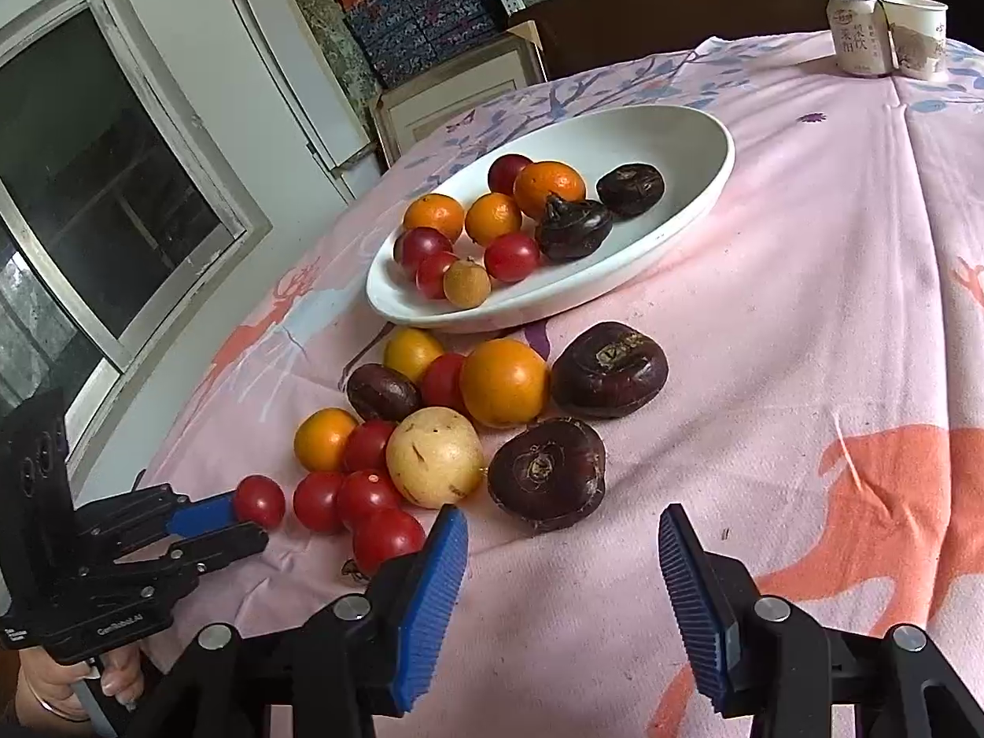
true width of the dark chestnut at <548, 473>	4 cm
more remote of the round table at <915, 330> and the can at <859, 35>	the can
viewer distance to the dark chestnut at <548, 473>	16 cm
